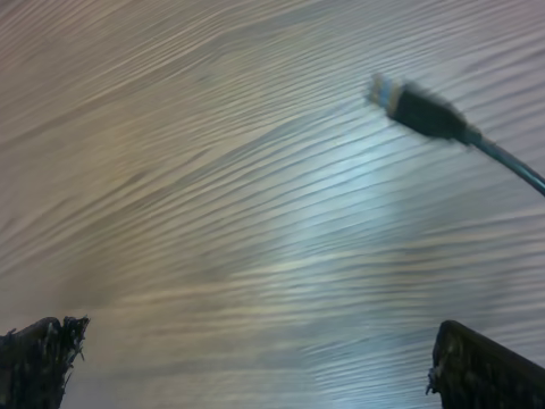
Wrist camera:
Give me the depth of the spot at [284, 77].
0.327 m.
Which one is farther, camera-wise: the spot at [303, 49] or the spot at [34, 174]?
The spot at [34, 174].
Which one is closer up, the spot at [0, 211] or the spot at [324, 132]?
The spot at [324, 132].
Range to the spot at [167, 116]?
0.361 m.
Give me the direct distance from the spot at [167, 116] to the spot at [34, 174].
0.185 m.
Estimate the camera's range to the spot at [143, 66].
0.371 m.
